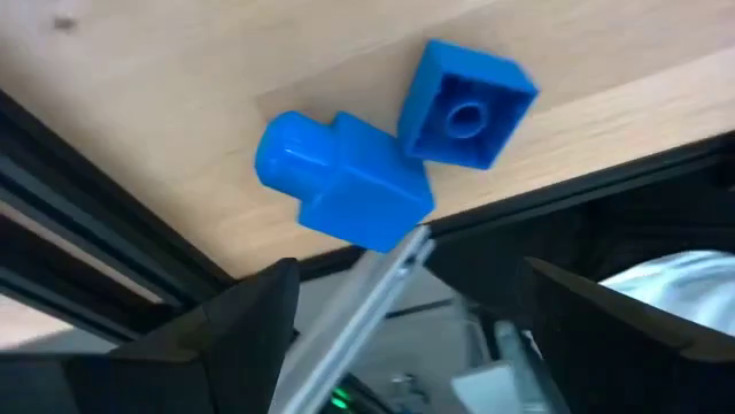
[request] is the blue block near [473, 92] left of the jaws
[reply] No.
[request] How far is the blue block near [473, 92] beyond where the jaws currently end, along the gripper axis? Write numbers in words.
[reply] Two centimetres.
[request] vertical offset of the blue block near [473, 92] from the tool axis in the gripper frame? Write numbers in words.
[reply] Five centimetres up.
